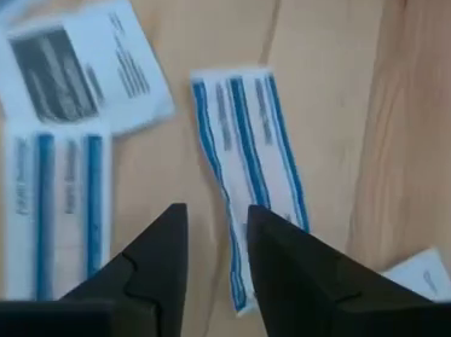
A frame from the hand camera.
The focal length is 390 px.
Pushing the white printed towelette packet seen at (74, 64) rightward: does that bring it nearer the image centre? Yes
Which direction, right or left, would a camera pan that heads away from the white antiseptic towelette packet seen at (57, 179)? Right
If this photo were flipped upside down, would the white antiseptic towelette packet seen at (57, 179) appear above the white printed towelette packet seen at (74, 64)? Yes
